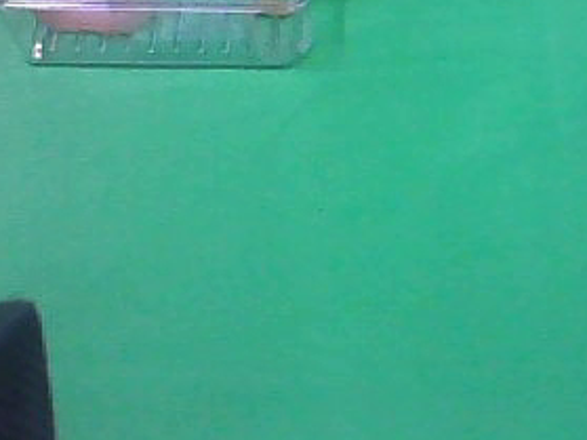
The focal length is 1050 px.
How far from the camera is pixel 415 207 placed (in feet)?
1.355

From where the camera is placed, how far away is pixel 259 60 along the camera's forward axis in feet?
1.488

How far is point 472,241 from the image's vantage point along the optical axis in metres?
0.404

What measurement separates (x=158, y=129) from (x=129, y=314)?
8.4 centimetres

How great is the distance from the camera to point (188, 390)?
14.79 inches

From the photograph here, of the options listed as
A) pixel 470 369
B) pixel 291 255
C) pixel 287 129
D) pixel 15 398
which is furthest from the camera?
pixel 287 129

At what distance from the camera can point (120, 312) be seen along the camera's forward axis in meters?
0.393

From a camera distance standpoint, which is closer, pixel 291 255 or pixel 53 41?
pixel 291 255

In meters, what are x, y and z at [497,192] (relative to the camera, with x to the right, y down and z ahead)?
(0.081, -0.011, 0.415)

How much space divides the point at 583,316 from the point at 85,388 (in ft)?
0.584

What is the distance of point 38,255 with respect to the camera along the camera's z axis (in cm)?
40.6

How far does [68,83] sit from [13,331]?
1.158ft

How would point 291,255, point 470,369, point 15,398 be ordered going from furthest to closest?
point 291,255
point 470,369
point 15,398

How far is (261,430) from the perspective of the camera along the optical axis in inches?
14.48

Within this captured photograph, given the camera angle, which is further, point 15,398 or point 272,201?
point 272,201

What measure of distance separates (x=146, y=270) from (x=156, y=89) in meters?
0.087

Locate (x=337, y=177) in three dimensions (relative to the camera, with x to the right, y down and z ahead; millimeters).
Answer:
(18, -17, 421)

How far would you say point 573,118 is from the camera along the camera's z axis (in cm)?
43.4

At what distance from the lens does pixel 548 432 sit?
1.193ft

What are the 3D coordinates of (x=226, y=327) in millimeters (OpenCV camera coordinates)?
(-24, 38, 388)

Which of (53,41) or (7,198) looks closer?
(7,198)

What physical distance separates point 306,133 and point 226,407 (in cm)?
11.9
